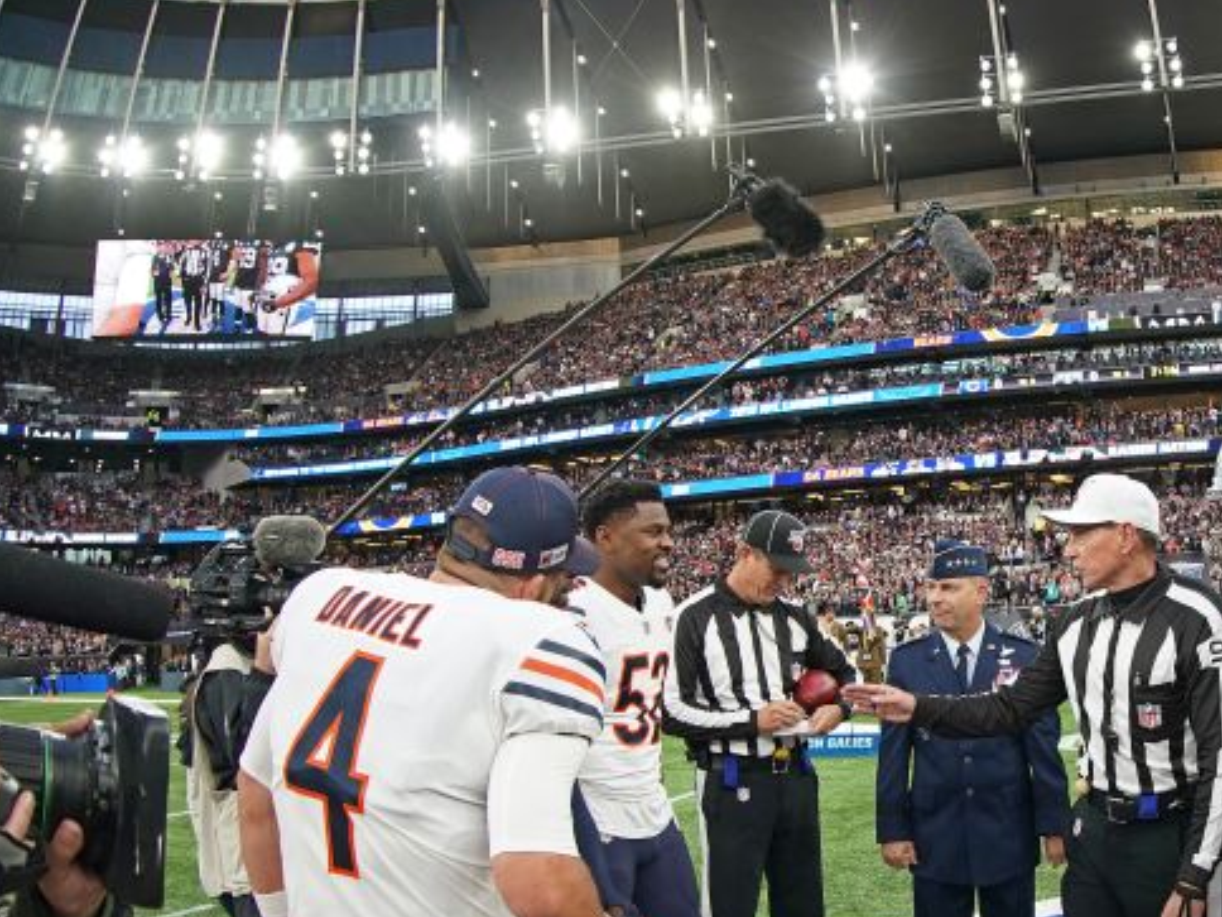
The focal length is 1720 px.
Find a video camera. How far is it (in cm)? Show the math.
Pixel: (49, 759)
Edge pixels: (36, 554), (117, 898)
Size in pixels = sqrt((117 - 36)^2 + (898 - 554)^2) = 353 px
Physical size ≈ 38.7 cm
Depth = focal length * physical size / size in pixels = 1720 * 38.7 / 353 = 188.6 cm
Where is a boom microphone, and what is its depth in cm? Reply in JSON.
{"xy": [46, 592], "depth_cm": 186.2}
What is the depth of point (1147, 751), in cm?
278.2
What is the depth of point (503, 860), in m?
2.20
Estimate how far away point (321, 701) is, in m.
2.27
